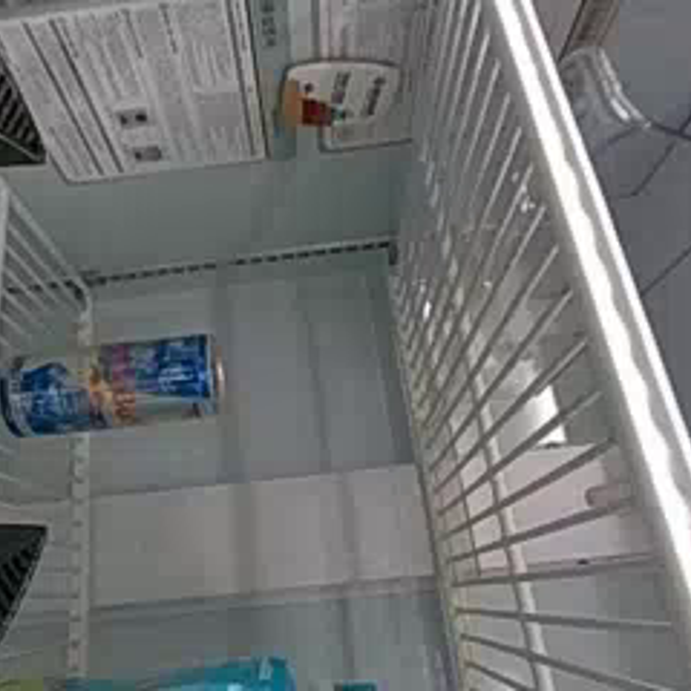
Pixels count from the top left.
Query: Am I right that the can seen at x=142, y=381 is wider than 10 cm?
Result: no
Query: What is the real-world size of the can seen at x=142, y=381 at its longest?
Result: approximately 13.2 cm
